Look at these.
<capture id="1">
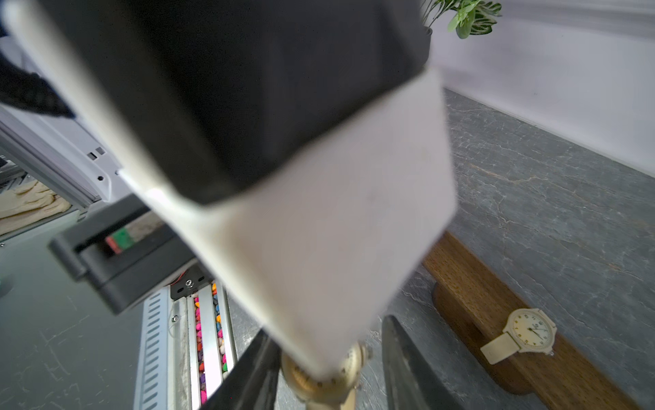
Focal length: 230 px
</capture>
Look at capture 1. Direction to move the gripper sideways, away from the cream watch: left.
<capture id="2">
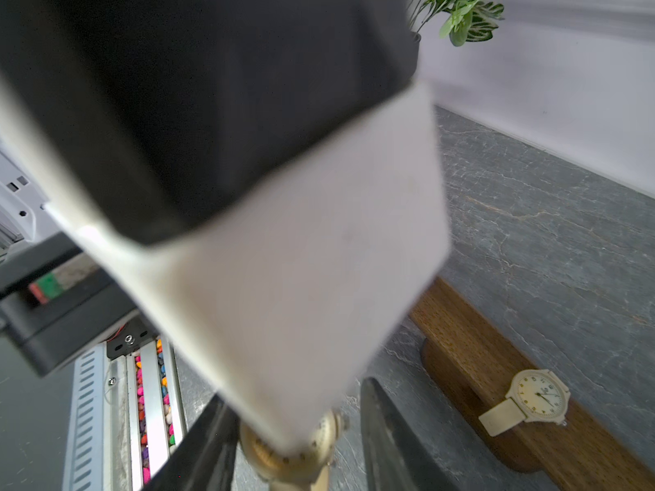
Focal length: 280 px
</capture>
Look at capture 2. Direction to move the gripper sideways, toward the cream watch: right.
